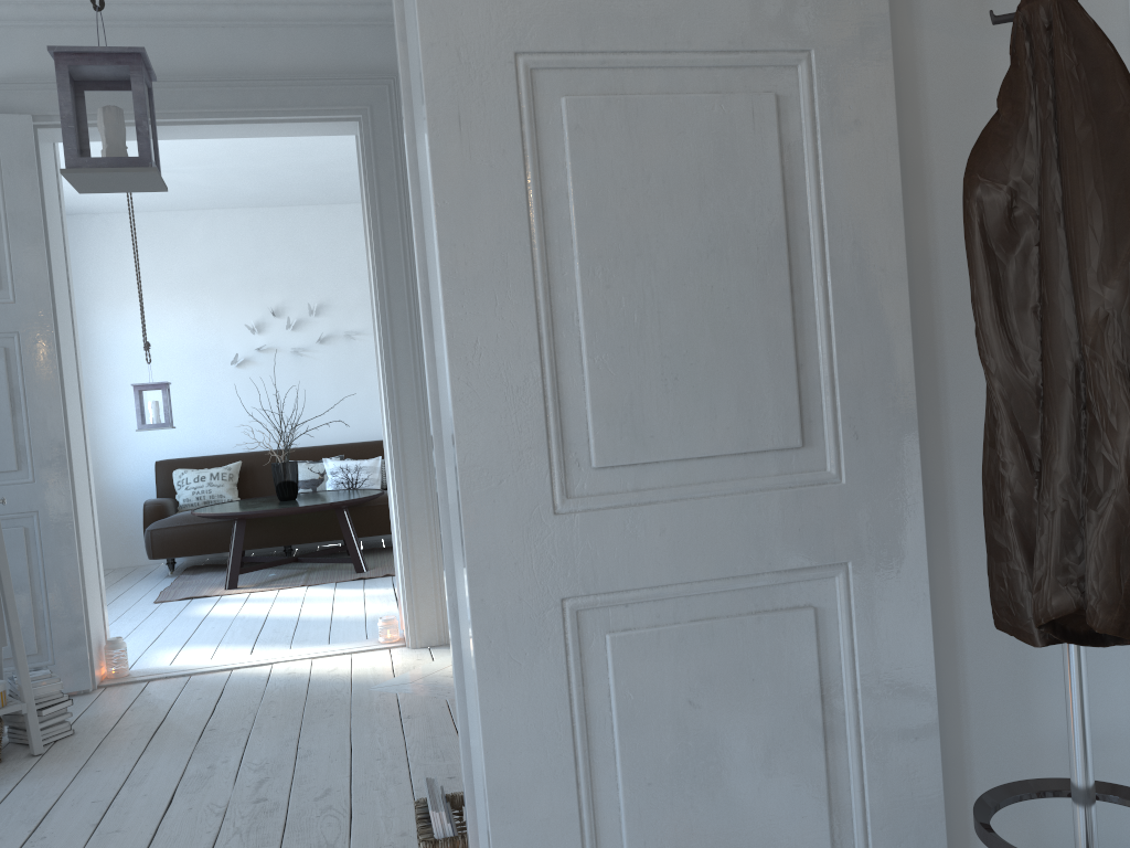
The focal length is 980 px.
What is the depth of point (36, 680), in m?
3.43
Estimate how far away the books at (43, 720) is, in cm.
344.6
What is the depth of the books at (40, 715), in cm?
344.7
